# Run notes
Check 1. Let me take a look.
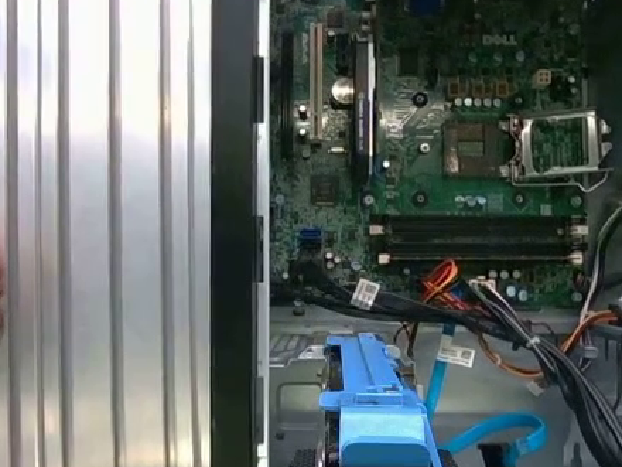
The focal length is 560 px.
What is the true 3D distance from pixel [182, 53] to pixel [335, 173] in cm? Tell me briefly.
The distance separating pixel [182, 53] and pixel [335, 173] is roughly 15.5cm.
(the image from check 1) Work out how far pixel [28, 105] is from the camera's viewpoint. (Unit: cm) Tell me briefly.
The distance from the camera to pixel [28, 105] is 44.8cm.
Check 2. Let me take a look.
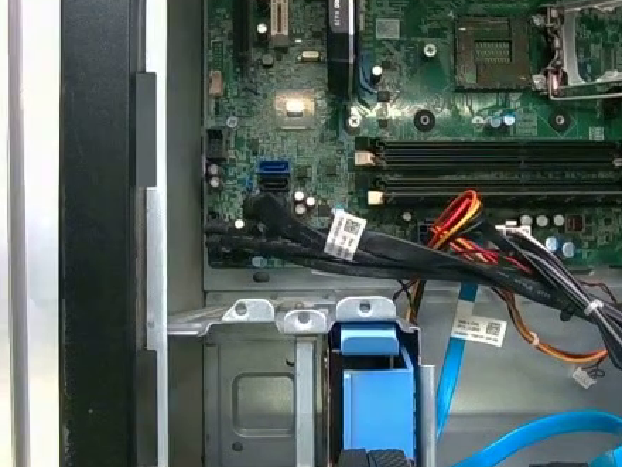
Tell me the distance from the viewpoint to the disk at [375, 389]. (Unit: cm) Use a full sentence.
In camera coordinates, the disk at [375, 389] has a depth of 16.2cm.
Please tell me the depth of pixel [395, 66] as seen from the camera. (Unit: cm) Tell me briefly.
The range from the camera to pixel [395, 66] is 31.2cm.
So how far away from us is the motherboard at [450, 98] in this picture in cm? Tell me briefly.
The motherboard at [450, 98] lies at roughly 31.0cm from the camera.
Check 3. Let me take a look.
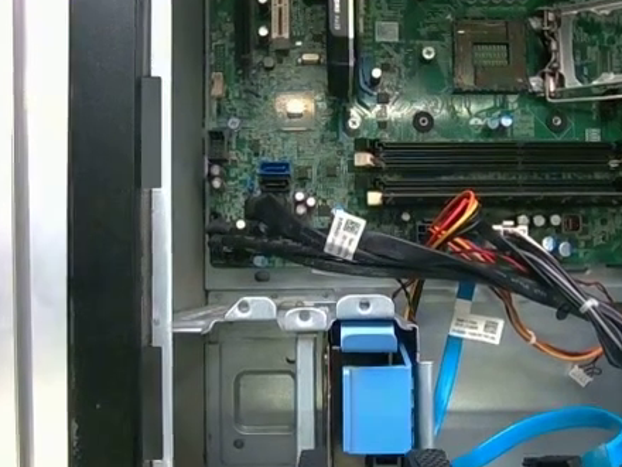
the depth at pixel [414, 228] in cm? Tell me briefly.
The z-distance from the camera to pixel [414, 228] is 30.6cm.
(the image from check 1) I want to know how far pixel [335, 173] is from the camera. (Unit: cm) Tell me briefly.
Pixel [335, 173] appears at a camera distance of 42.3cm.
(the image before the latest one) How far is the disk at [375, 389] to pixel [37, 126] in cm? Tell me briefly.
From the disk at [375, 389] to pixel [37, 126] it is 27.0cm.
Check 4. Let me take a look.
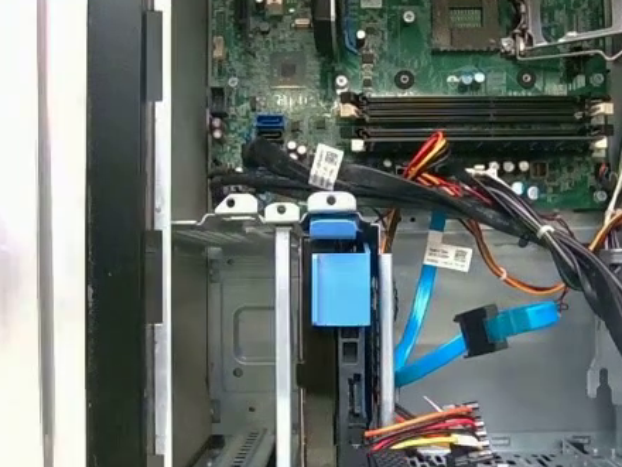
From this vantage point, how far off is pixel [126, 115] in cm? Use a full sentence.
From where the picture was taken, pixel [126, 115] is about 19.1cm away.
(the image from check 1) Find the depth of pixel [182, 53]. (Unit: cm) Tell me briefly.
The depth of pixel [182, 53] is 45.0cm.
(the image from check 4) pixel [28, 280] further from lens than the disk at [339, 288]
Yes.
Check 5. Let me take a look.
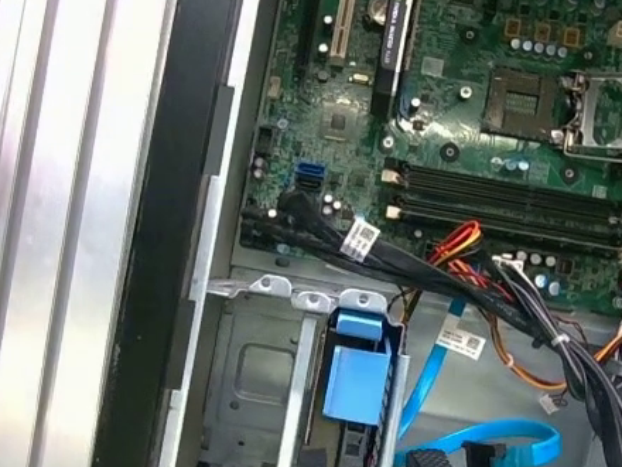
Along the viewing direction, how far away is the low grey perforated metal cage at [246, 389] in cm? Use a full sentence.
The low grey perforated metal cage at [246, 389] is at a depth of 35.7cm.
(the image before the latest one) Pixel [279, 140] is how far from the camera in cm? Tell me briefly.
The camera depth at pixel [279, 140] is 34.2cm.
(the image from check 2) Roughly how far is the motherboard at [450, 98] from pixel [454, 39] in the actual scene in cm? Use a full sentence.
The real-world distance between the motherboard at [450, 98] and pixel [454, 39] is approximately 3.2cm.
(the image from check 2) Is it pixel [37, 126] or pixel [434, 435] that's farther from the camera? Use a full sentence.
Checking pixel [37, 126] against pixel [434, 435], the farther from the camera turns out to be pixel [37, 126].
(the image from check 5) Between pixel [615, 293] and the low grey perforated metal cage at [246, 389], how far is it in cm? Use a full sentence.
The direct distance between the low grey perforated metal cage at [246, 389] and pixel [615, 293] works out to 23.8cm.
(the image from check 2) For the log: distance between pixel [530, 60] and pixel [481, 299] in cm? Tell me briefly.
From pixel [530, 60] to pixel [481, 299] it is 13.5cm.
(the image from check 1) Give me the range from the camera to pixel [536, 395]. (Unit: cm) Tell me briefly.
The z-distance from the camera to pixel [536, 395] is 42.2cm.
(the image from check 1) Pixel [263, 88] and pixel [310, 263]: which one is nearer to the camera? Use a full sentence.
Between pixel [310, 263] and pixel [263, 88], the nearer to the camera turns out to be pixel [263, 88].
